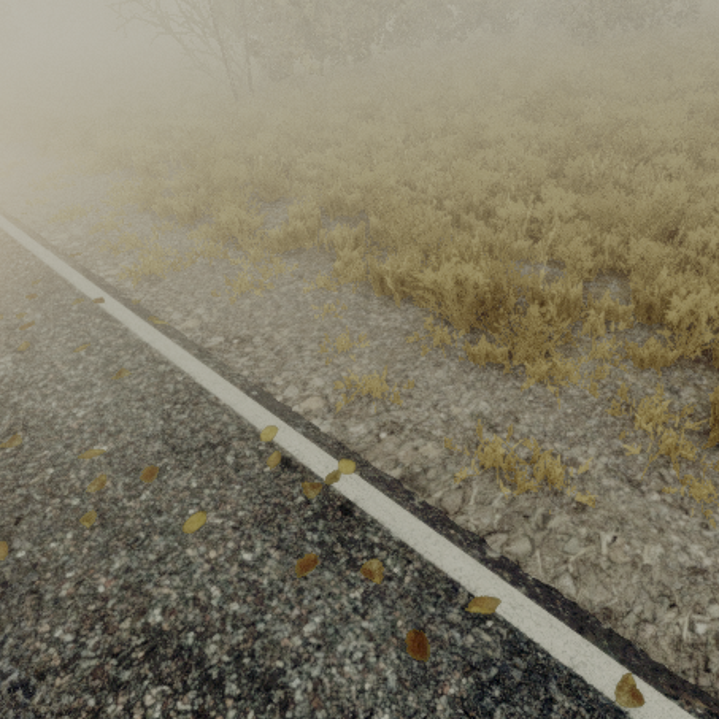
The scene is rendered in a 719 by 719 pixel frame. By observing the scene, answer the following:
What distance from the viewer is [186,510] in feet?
10.7

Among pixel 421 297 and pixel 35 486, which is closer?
pixel 35 486

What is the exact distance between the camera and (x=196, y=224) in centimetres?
773

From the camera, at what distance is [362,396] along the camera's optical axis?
13.6 feet

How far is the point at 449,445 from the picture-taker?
11.4 ft

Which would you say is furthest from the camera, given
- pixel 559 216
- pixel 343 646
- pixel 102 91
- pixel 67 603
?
pixel 102 91

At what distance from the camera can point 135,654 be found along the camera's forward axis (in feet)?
8.50

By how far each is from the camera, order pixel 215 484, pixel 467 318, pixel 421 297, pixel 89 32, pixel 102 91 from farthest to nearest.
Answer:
pixel 89 32 → pixel 102 91 → pixel 421 297 → pixel 467 318 → pixel 215 484

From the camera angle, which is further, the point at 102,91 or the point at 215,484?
the point at 102,91

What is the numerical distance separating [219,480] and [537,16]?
2359 centimetres

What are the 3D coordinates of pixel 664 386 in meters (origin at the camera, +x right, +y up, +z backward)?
(2.34, -0.20, -3.68)

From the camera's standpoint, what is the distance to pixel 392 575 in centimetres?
272

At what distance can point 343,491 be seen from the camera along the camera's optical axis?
10.6 feet

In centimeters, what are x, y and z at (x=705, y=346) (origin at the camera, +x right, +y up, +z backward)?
(277, 10, -380)

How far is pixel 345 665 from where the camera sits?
94.3 inches

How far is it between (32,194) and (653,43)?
16322 mm

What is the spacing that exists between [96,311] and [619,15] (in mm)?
18597

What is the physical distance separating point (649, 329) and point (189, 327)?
4.39 metres

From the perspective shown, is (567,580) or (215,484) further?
(215,484)

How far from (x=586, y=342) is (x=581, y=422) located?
100 centimetres

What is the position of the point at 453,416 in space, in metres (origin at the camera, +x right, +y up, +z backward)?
(0.72, -0.42, -3.80)

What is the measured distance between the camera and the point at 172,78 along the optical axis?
18.2 m

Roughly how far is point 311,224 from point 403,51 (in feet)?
46.8
